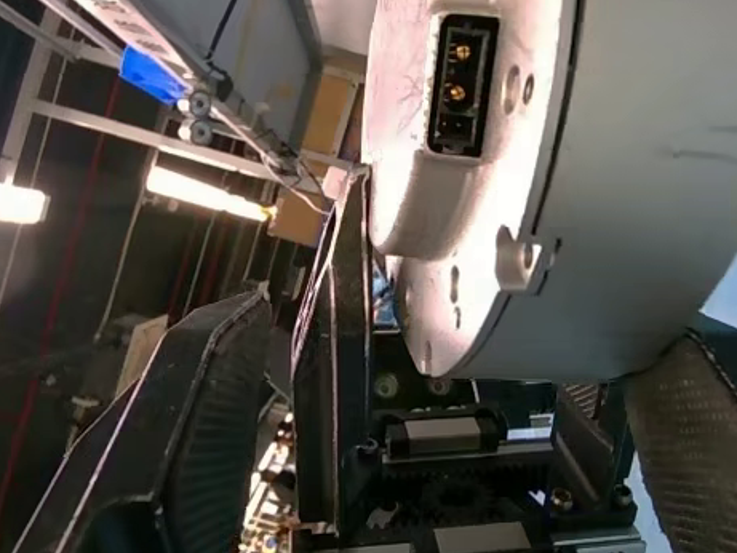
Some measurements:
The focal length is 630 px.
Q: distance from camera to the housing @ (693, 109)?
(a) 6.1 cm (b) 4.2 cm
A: (a) 6.1 cm
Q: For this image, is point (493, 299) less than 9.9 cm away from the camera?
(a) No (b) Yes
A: (b) Yes
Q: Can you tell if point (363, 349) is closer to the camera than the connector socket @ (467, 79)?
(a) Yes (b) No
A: (b) No
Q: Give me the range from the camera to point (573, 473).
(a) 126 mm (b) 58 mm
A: (a) 126 mm
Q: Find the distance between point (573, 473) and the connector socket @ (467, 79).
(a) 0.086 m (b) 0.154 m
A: (a) 0.086 m
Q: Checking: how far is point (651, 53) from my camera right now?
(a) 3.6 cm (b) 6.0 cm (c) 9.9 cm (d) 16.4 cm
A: (b) 6.0 cm
